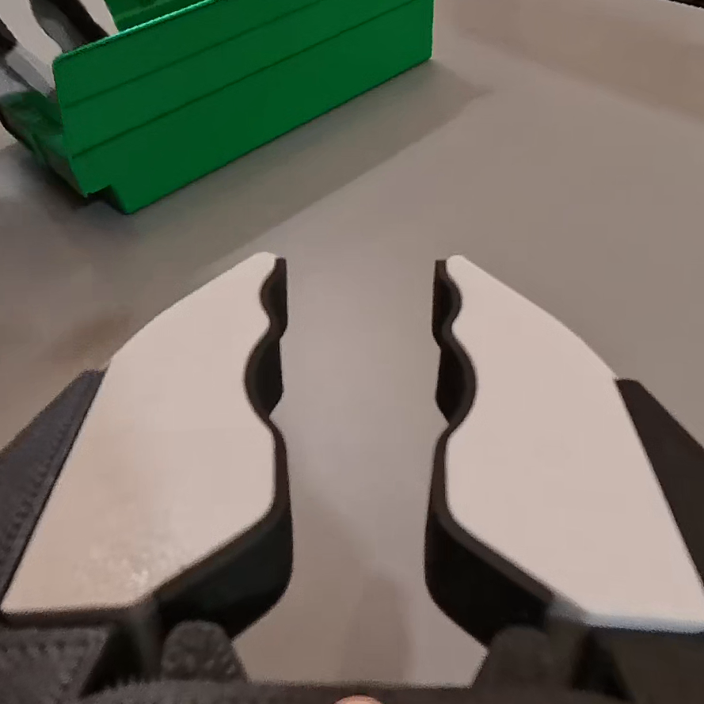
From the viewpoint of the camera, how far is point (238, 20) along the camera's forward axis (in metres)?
0.348

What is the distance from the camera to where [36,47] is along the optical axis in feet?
1.100

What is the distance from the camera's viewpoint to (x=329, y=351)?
285 millimetres

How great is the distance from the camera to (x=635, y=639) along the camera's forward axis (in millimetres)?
65

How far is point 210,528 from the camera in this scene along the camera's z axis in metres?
0.074
